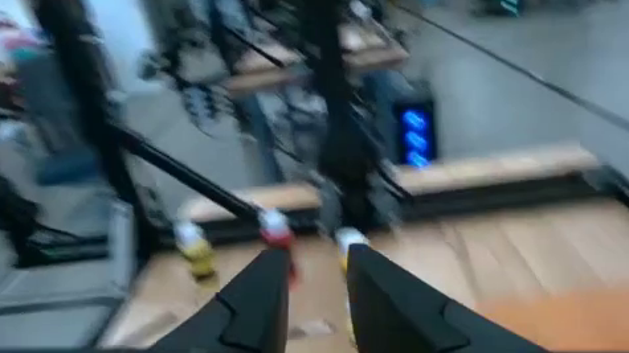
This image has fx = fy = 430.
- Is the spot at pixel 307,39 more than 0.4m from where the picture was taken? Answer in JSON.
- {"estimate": true}
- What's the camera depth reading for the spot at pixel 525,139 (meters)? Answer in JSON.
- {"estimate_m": 2.77}
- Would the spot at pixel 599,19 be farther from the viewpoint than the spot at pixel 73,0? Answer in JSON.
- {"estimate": true}
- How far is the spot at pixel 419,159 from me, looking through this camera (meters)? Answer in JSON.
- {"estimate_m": 2.39}
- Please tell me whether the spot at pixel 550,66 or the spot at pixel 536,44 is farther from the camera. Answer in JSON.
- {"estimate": "spot at pixel 536,44"}
